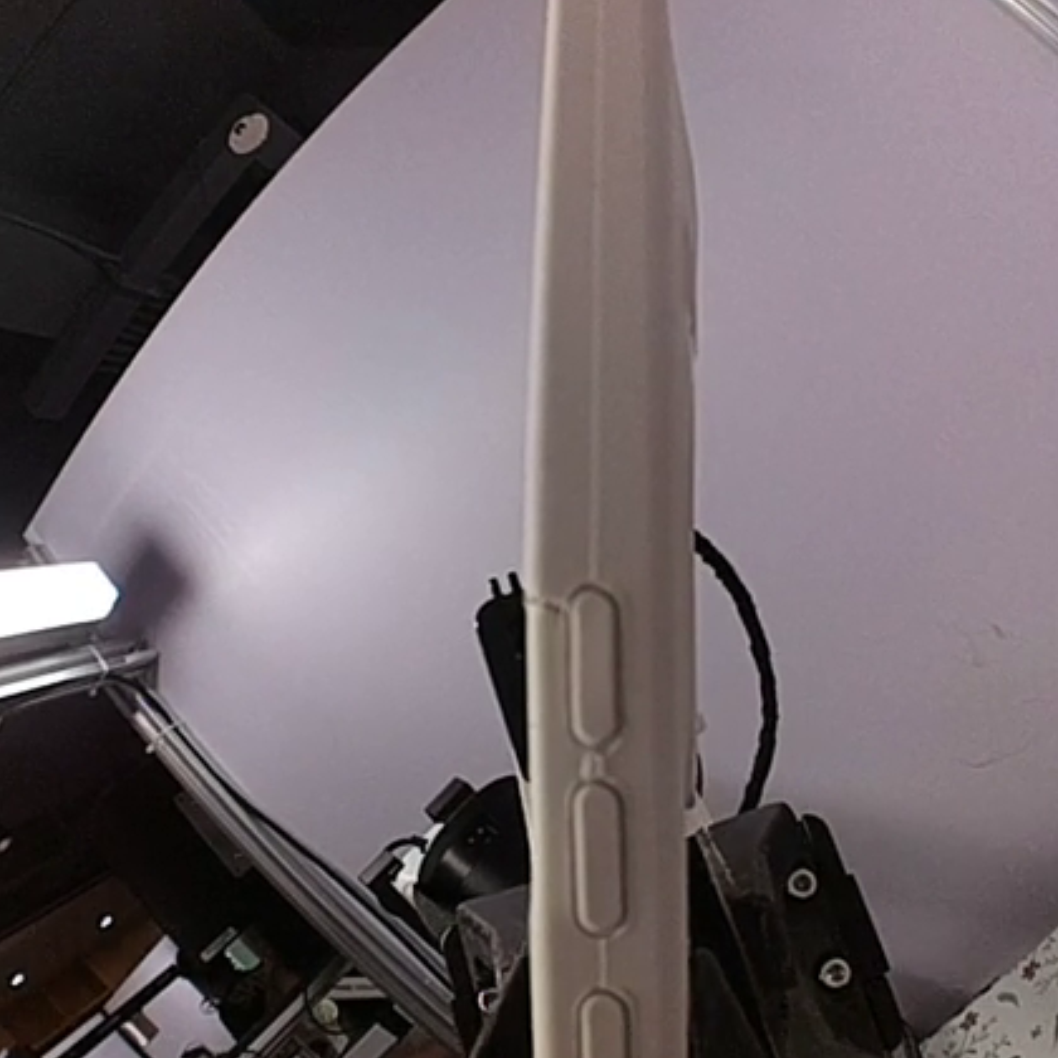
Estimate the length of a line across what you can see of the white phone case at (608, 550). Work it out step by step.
True size ≈ 1.3 cm
Edge pixels: (527, 550), (691, 550)
Size in pixels = 691 - 527 = 164 px
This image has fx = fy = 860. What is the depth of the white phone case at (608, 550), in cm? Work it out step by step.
Depth = focal length · true size / size in pixels = 860 · 1.3 / 164 = 6.8 cm
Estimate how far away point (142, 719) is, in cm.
71.7
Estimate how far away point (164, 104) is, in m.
2.09
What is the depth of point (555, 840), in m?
0.07
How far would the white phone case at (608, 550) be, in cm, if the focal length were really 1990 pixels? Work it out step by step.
Depth = focal length · true size / size in pixels = 1990 · 1.3 / 164 = 15.8 cm
